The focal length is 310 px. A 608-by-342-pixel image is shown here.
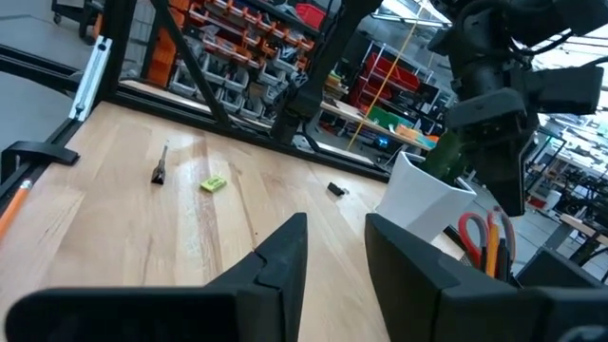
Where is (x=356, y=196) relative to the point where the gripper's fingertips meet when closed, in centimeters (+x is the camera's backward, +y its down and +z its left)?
(-56.4, 3.3, -10.1)

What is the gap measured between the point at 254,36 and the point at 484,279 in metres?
2.29

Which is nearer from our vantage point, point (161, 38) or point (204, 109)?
point (204, 109)

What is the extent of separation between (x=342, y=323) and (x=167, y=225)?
0.21 m

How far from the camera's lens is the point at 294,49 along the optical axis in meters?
2.18

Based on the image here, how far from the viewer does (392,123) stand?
272.1 centimetres

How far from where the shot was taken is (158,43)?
2229mm

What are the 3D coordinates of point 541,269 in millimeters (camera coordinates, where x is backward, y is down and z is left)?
(-2289, 728, -1780)

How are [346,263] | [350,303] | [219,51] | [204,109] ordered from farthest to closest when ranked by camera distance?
[219,51], [204,109], [346,263], [350,303]

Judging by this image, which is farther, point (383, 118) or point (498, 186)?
point (383, 118)

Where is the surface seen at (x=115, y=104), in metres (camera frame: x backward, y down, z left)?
(-0.554, -0.125, 0.345)

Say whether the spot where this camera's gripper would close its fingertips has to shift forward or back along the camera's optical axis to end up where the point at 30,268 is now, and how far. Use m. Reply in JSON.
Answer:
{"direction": "forward", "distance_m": 0.121}

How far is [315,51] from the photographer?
2.029 feet

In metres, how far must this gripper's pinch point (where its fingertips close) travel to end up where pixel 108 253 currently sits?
0.25

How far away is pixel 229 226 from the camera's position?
1.257ft

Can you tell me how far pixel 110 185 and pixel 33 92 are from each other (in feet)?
0.87

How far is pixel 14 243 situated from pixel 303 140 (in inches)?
23.33

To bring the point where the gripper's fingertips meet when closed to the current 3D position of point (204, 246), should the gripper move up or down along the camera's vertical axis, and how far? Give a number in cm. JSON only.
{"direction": "down", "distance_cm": 6.2}

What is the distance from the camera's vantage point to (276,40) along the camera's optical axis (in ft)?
7.03

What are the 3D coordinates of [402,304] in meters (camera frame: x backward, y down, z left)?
(-0.075, 0.032, -0.024)

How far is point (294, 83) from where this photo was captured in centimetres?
65.7

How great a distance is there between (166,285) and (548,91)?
393 millimetres

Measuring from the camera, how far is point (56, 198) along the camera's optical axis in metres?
0.30

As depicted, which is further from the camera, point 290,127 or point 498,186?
point 290,127

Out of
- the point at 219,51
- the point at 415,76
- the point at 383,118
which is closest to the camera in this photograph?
the point at 219,51

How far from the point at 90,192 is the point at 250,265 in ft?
1.12

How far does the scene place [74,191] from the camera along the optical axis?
320mm
